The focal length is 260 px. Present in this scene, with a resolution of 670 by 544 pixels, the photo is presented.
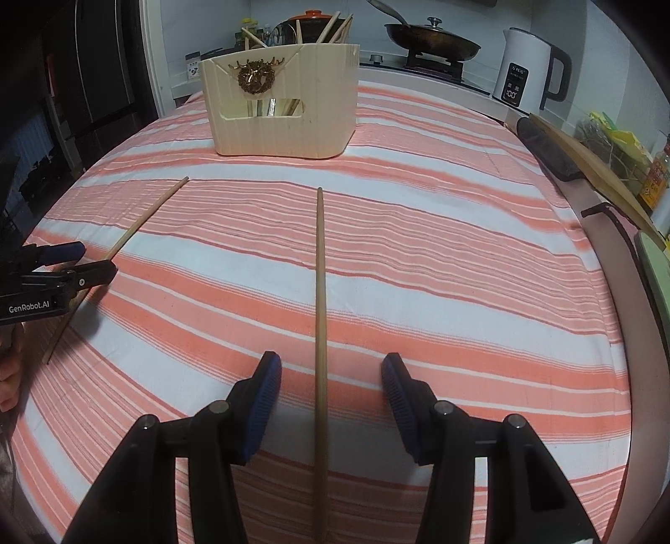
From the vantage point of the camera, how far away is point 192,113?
40.4 centimetres

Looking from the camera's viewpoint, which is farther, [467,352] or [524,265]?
[524,265]

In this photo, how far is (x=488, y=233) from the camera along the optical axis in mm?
179

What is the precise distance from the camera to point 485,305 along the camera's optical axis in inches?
5.54

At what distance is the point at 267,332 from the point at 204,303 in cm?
4.5

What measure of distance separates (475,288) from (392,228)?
0.236ft

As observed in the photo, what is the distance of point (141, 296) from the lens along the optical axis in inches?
5.57

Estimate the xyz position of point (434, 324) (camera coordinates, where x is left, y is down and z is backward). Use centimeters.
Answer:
(-5.8, 2.0, -13.5)

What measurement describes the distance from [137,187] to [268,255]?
0.23 meters

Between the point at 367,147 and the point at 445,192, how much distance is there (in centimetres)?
10.7

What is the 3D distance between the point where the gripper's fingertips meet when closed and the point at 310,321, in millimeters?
24

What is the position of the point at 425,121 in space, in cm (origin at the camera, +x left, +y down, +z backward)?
(-15.5, -27.4, -33.4)

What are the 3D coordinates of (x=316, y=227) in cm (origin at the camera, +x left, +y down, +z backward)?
(1.0, -4.3, -17.7)

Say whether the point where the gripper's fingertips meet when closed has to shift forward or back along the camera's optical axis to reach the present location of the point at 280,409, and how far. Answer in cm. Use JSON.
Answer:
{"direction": "back", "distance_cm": 2.0}

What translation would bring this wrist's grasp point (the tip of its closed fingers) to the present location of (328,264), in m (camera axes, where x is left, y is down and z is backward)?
(0.003, -0.052, -0.029)

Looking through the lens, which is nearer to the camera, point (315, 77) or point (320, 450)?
point (320, 450)

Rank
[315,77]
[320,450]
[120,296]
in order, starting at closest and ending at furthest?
1. [320,450]
2. [120,296]
3. [315,77]

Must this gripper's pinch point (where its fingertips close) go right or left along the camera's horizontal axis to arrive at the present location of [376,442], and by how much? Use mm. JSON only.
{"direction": "right", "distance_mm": 19}

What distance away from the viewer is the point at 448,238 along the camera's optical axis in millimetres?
174

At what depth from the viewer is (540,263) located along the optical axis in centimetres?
16.0

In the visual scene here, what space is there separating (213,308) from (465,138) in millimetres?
403

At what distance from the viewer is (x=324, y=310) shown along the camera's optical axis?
14.0cm

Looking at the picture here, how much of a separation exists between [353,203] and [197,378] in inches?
6.41

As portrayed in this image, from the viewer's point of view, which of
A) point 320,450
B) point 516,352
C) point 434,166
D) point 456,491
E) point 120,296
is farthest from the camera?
point 434,166

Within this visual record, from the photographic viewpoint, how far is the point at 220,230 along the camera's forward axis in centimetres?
17.7

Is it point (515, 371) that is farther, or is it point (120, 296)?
point (120, 296)

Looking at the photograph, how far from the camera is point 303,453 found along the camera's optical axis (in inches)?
3.83
